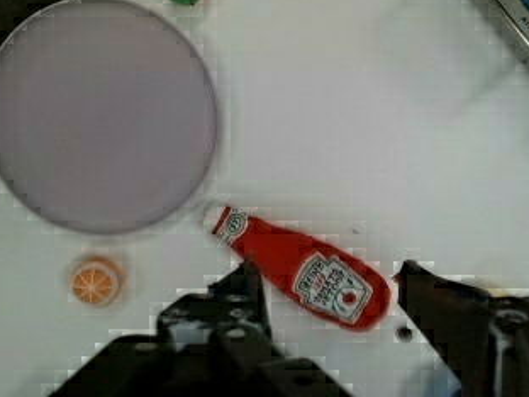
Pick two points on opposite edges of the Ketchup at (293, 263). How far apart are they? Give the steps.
True span ~ 18.7 cm
Opposite edges: (217, 222), (385, 312)
Apparent span = sqrt((385 - 217)**2 + (312 - 222)**2) = 191 px
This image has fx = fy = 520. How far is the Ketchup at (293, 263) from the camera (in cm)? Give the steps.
Distance = focal length * true span / apparent span = 520 * 18.7 / 191 = 50.9 cm
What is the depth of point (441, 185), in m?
0.570
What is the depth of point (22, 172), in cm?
50.0
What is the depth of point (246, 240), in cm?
53.6
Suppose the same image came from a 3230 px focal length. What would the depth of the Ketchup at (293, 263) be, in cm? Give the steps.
Distance = focal length * true span / apparent span = 3230 * 18.7 / 191 = 316.2 cm
